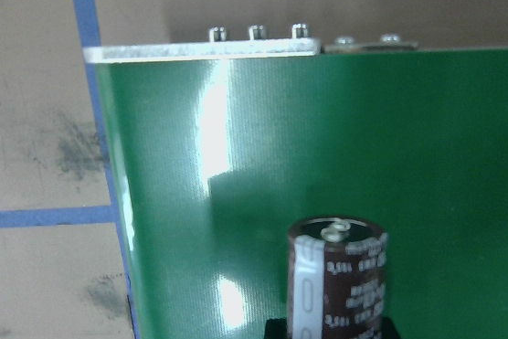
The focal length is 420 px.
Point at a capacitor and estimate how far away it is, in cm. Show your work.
Pixel: (337, 306)
Edge pixels: (287, 309), (383, 311)
Size in the image = √((383 - 287)² + (311 - 309)²) = 96 px
Physical size ≈ 2.9 cm
Distance from the camera = focal length · physical size / size in the image = 420 · 2.9 / 96 = 12.7 cm
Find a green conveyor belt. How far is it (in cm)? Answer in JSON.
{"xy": [438, 154], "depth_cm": 15.8}
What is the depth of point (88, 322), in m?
0.258
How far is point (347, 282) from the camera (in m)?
0.119
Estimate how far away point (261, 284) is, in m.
0.174
